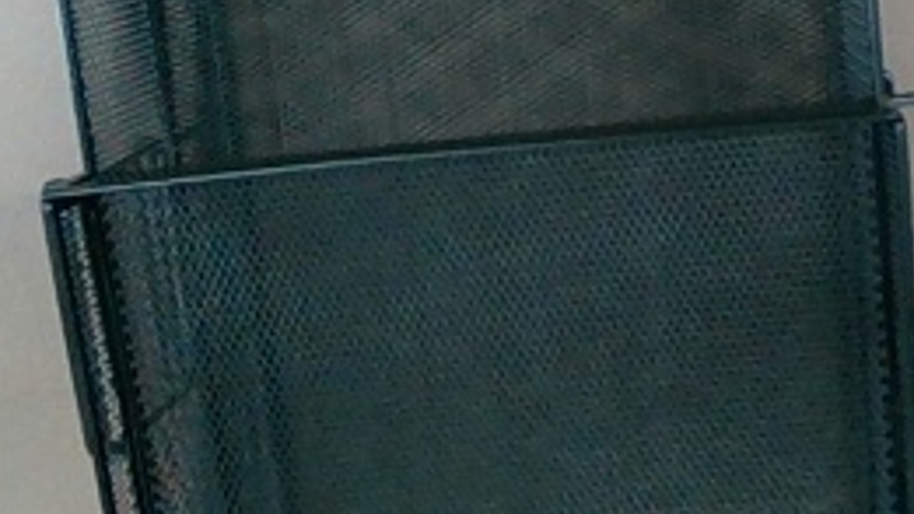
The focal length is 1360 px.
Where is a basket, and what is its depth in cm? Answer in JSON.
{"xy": [481, 239], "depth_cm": 54.2}
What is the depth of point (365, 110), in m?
0.540
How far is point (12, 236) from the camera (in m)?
0.554
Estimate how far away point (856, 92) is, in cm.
47.8
